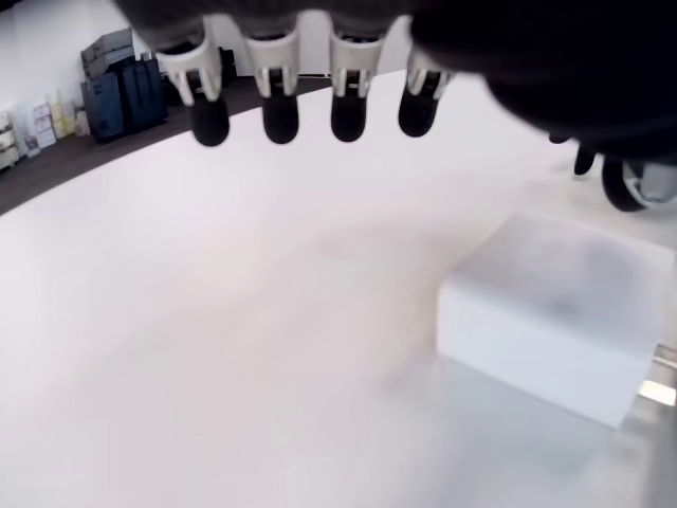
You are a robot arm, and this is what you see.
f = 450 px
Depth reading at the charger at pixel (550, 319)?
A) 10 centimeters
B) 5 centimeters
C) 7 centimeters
A
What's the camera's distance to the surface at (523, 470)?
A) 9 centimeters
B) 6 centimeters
A
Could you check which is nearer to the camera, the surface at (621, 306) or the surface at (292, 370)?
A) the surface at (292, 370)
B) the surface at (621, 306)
B
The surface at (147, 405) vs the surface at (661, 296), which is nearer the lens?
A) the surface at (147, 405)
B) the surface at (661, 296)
B
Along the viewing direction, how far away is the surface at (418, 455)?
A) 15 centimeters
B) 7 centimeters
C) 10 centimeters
C
